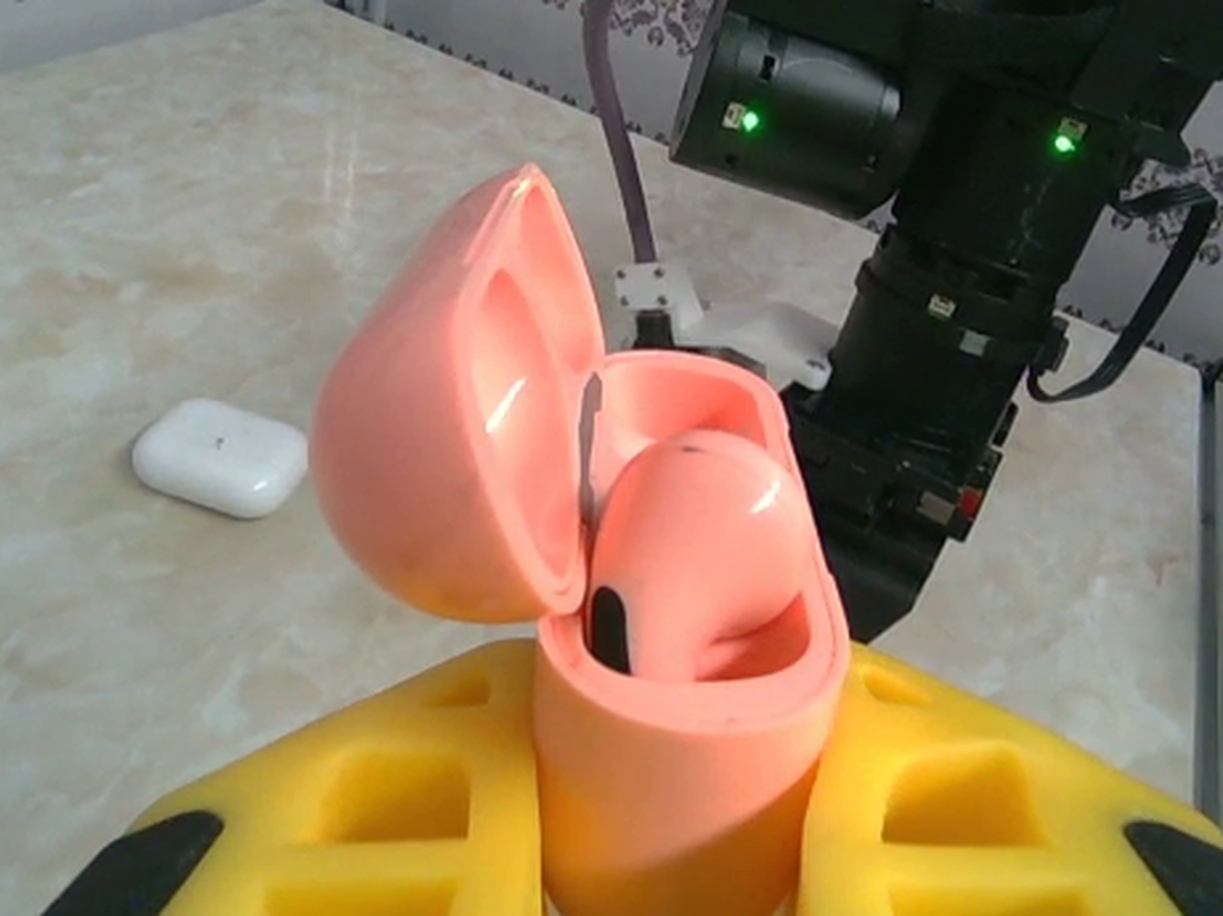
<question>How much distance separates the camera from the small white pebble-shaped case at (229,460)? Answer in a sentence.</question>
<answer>The distance from the camera to the small white pebble-shaped case at (229,460) is 0.382 m.</answer>
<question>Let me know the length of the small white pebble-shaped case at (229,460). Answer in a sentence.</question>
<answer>The object referred to as the small white pebble-shaped case at (229,460) is roughly 0.060 m long.</answer>
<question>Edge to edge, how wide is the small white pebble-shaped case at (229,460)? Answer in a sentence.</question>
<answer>The width across the small white pebble-shaped case at (229,460) works out to 0.040 m.</answer>
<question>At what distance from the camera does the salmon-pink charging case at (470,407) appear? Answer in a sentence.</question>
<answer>The z-distance from the camera to the salmon-pink charging case at (470,407) is 0.059 m.</answer>
